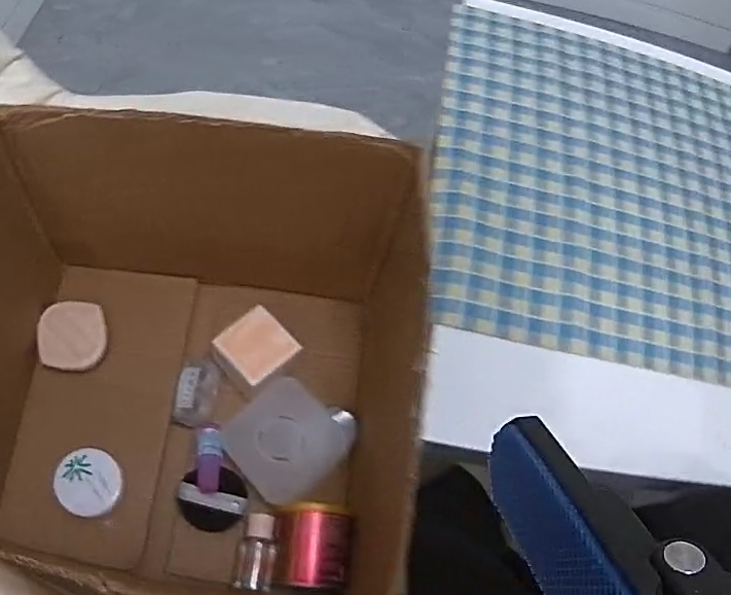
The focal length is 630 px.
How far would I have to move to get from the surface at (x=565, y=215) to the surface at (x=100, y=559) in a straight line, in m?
0.506 meters
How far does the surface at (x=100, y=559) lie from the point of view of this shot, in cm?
42.9 centimeters
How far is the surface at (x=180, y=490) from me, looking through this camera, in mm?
453 millimeters
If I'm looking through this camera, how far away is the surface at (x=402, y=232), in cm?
43.6 centimeters
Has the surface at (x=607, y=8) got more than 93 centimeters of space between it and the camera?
yes
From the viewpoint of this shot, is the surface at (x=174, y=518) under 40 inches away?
yes
